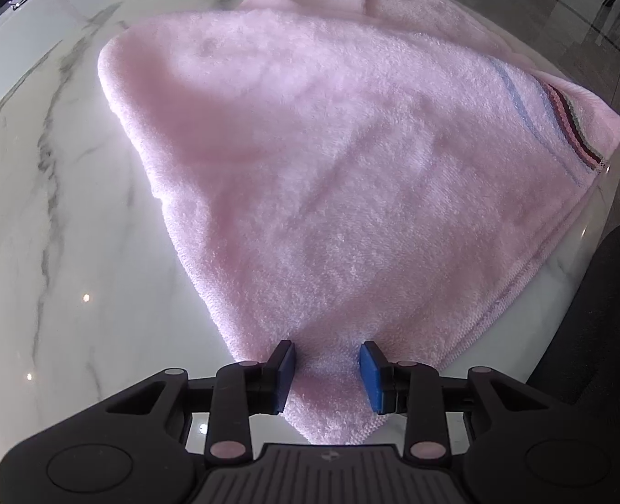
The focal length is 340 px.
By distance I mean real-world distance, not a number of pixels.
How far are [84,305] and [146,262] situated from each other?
0.047m

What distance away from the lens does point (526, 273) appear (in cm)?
16.4

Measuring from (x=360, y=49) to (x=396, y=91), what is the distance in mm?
42

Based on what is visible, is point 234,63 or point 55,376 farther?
point 234,63

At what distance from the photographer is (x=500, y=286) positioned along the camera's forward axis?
0.529 feet

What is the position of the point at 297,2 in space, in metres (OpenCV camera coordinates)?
(-0.013, -0.207, 0.228)

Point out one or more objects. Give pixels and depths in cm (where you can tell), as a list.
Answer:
- pink towel (322, 186): 16.8 cm
- striped band (568, 122)
- white marble table (48, 240): 17.1 cm

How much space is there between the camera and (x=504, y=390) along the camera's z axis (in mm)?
79

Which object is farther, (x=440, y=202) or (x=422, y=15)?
(x=422, y=15)

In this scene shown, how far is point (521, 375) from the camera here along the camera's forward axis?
15.6cm

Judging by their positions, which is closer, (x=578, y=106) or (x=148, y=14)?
(x=578, y=106)

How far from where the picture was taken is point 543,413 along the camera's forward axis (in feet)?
0.193

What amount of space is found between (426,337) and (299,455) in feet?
0.367

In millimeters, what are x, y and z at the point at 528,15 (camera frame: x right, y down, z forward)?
(816, -933, 873)

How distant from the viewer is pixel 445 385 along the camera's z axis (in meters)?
0.089

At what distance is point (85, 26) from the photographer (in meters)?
0.258

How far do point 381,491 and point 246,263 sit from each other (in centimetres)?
12.2

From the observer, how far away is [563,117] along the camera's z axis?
0.611ft
